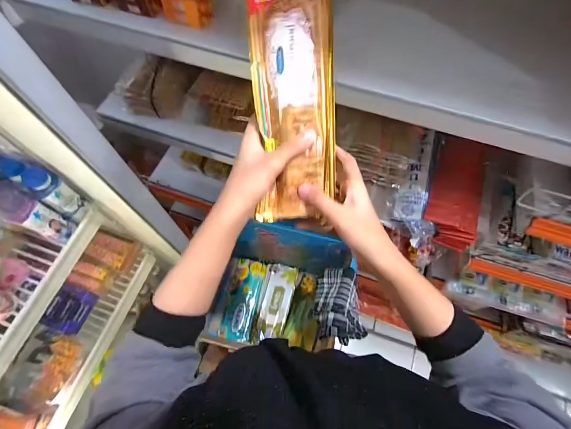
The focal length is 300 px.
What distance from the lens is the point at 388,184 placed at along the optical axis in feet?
1.88

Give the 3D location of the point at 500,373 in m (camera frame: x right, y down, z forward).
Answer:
(0.225, 0.166, 0.319)

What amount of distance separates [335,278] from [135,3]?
0.62 metres

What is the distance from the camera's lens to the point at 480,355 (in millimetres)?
331

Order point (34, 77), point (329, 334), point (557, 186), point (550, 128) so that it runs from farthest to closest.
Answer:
point (329, 334) > point (557, 186) > point (550, 128) > point (34, 77)

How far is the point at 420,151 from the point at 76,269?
2.859ft

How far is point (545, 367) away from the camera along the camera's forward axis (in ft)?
3.88

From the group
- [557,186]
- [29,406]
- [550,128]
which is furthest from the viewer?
[29,406]

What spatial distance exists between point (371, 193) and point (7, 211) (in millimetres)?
638

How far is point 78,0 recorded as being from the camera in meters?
0.45

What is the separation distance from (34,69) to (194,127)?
0.39 metres

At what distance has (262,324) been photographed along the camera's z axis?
0.91 m

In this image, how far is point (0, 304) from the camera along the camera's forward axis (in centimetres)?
53.3

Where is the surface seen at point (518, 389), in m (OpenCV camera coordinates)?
(0.234, 0.175, 0.305)

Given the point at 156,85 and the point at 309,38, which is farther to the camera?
the point at 156,85

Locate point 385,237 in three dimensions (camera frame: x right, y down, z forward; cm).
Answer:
(10.5, 2.4, 32.0)

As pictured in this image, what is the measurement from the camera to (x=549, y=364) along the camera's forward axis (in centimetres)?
118.0

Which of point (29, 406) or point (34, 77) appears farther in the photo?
point (29, 406)

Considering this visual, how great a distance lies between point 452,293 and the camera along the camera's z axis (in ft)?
2.66

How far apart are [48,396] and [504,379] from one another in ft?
3.04

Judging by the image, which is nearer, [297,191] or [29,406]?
[297,191]

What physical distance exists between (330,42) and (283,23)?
60mm

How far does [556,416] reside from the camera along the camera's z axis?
0.28m
